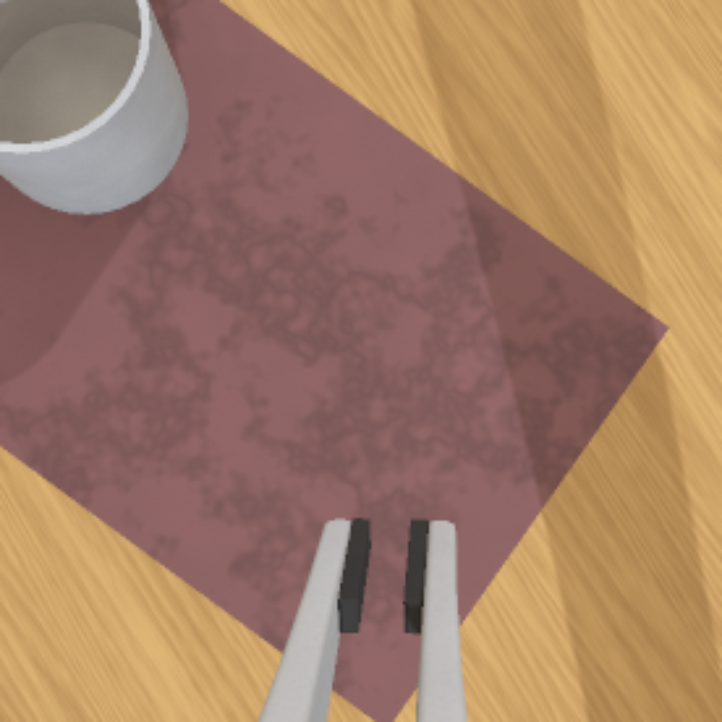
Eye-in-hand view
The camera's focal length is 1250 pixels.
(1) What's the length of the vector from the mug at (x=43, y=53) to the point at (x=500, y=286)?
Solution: approx. 0.215 meters
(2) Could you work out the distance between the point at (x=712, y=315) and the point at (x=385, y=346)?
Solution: approx. 0.140 meters
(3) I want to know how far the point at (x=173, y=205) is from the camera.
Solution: approx. 0.524 meters
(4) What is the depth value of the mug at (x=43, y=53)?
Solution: approx. 0.523 meters
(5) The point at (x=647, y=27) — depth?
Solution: approx. 0.534 meters
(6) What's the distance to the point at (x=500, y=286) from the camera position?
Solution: approx. 0.524 meters
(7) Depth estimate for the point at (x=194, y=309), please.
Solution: approx. 0.521 meters
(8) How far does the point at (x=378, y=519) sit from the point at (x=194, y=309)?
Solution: approx. 0.115 meters
